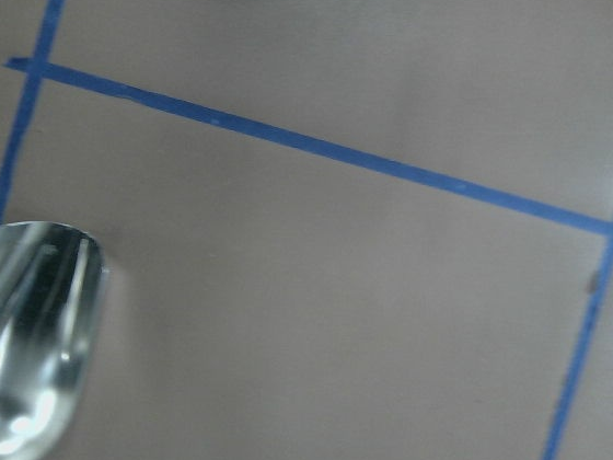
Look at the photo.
Prompt: From the camera's point of view, is point (228,60) more than 20cm away? Reply YES or NO.
Response: YES

Prompt: Can you tell how far point (536,265) is from the camera? Round it. Reply in plain English.
Response: Roughly 35cm.

Prompt: Depth to point (381,92), please. Round it. Reply in plain English.
Response: It's 34cm away.

Prompt: Please report the distance between the lens and point (310,195). Round it. Reply in plain English.
Response: Estimated at 33cm.

Prompt: What's the depth to point (287,398)? Round it. Reply in plain English.
Response: I'd estimate 34cm.

Prompt: Please compute the straight-line distance between point (228,60) and point (381,92). Round it. Reply in plain English.
Response: My estimate is 10cm.

Prompt: Distance from point (310,195) to point (287,398)? Round it. Reply in plain English.
Response: Around 14cm.

